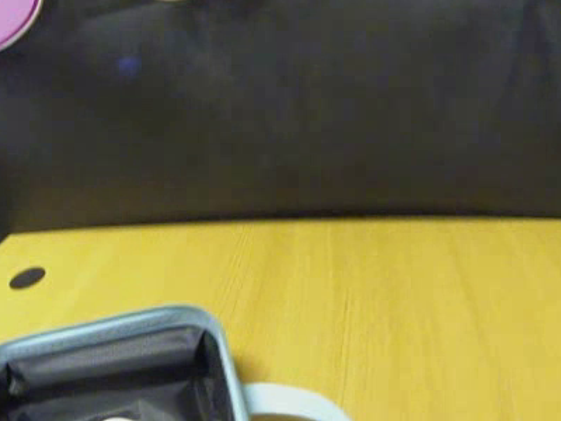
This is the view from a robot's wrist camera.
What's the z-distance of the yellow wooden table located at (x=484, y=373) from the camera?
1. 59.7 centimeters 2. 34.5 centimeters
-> 2. 34.5 centimeters
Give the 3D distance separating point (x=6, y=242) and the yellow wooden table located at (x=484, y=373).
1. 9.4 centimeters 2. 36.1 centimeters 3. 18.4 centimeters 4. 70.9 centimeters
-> 4. 70.9 centimeters
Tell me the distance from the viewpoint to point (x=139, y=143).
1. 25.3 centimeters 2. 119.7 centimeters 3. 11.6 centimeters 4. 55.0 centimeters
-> 4. 55.0 centimeters
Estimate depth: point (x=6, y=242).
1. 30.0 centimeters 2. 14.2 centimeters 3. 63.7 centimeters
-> 3. 63.7 centimeters
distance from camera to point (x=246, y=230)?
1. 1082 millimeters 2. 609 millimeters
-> 2. 609 millimeters
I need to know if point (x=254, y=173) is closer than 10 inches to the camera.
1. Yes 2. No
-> 2. No
